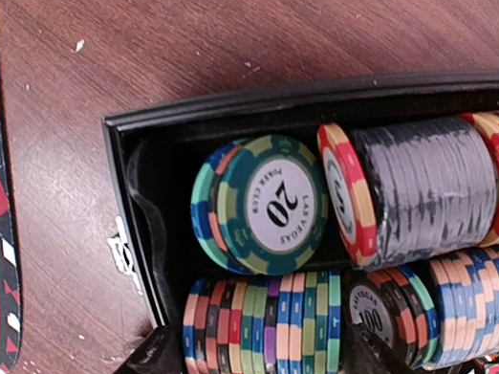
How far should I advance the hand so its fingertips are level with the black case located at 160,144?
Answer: 2.2 centimeters
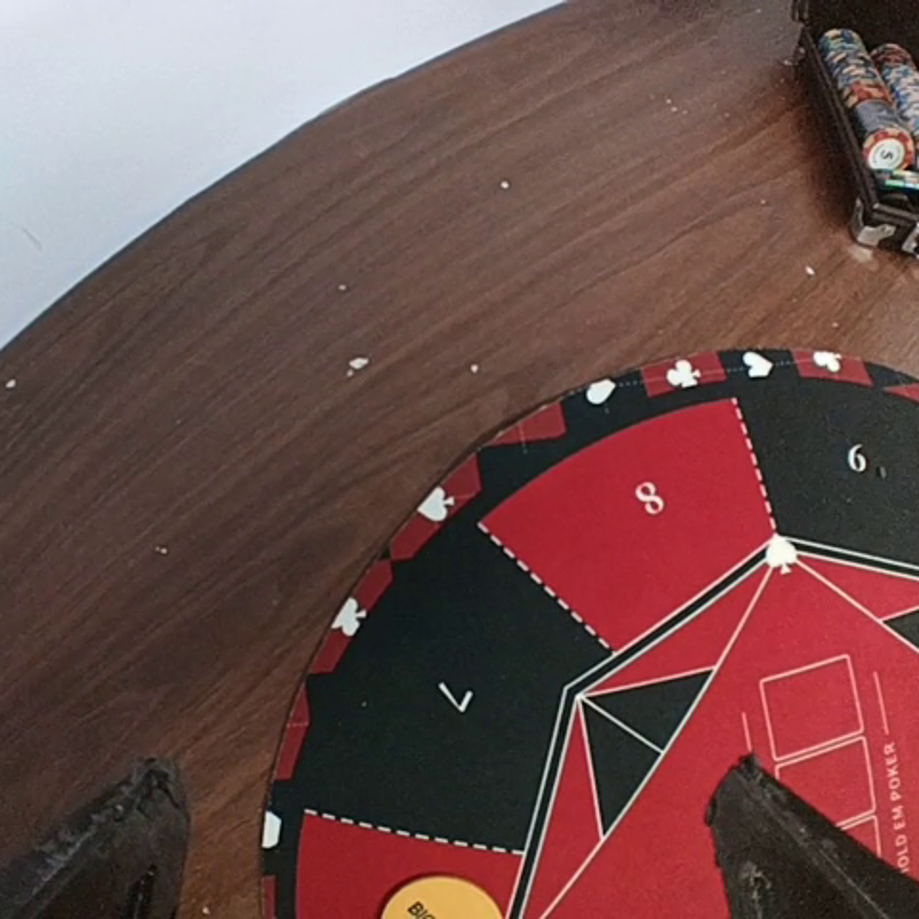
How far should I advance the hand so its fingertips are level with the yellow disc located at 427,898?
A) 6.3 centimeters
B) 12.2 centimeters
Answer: A
